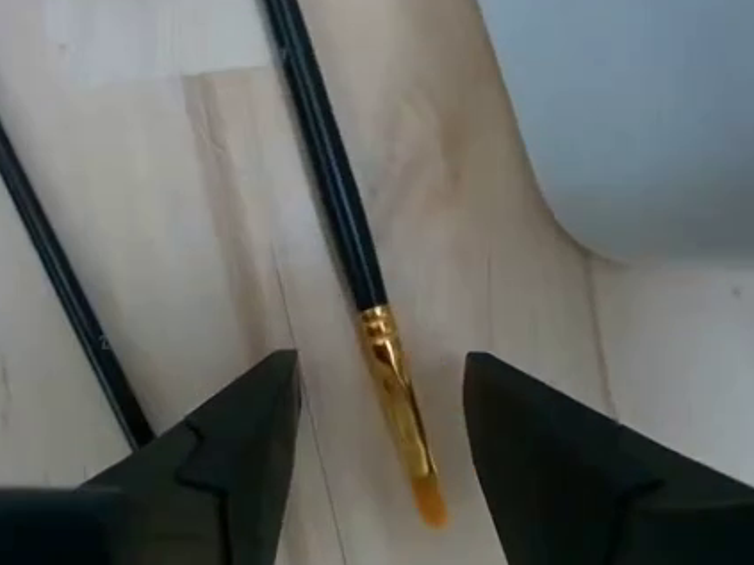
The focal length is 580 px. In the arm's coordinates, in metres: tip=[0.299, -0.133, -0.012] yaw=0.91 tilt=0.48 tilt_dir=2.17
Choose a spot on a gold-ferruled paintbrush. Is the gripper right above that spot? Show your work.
Gold-ferruled paintbrush: at (353, 264)
Spot straight below the gripper: (382, 373)
Gap right in the picture ≈ -0.006 m
Gap up in the picture ≈ 0.021 m
Picture right, in the arm's axes = (cos(yaw), sin(yaw)) = (cos(0.91), sin(0.91)) = (0.614, 0.790)
Picture up, in the arm's axes = (-sin(yaw), cos(yaw)) = (-0.790, 0.614)
Move = gap right × picture right + gap up × picture up = -0.006 × (0.614, 0.790) + 0.021 × (-0.790, 0.614) = (-0.020, 0.008) m
Target = tip + move = (0.299, -0.133) + (-0.020, 0.008) = (0.279, -0.125) m
Length of the move = √((-0.020)² + 0.008²) = 0.022 m
Lined up (within 0.02 m)? 0.022 ≥ 0.02, so no
